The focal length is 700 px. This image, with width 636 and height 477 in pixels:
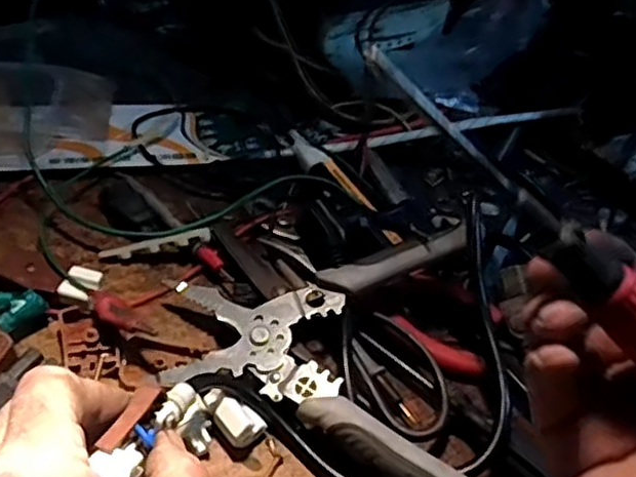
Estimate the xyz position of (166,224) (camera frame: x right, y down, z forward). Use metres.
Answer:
(-0.095, -0.009, 0.439)

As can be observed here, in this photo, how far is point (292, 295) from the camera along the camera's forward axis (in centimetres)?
38.5

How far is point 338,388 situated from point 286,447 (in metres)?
0.04

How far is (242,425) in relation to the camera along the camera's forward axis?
1.098 ft

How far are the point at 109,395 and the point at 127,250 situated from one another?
0.16m

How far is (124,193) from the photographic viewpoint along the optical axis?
1.492ft

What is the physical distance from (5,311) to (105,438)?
0.13m

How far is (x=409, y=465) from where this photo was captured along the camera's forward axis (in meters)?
0.32

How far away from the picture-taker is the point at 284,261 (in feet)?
1.40

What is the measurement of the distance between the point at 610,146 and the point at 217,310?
32.9 cm

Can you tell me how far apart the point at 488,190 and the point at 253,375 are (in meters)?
0.26

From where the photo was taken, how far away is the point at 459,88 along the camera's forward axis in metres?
0.56

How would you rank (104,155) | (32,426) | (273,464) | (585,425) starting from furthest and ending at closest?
(104,155) > (273,464) > (585,425) > (32,426)

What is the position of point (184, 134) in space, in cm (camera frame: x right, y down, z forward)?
(-10.0, -7.7, 51.8)

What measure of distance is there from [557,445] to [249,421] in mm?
142

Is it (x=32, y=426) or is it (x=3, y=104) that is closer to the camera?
(x=32, y=426)

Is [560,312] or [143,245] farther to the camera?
[143,245]

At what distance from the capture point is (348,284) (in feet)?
1.25

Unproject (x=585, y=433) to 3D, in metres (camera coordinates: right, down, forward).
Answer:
(0.096, 0.070, 0.258)

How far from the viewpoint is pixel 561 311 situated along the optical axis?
0.769ft

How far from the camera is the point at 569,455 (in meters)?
0.26

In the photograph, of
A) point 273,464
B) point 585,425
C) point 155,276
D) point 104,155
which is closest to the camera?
point 585,425

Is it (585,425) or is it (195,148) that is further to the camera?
(195,148)
